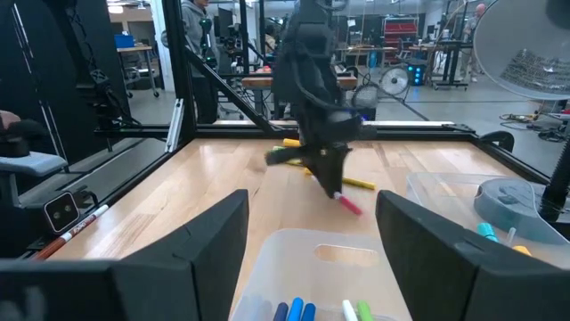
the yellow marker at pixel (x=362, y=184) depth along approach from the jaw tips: 365 mm
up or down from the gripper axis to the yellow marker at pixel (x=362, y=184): Down
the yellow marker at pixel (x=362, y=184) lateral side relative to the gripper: Right
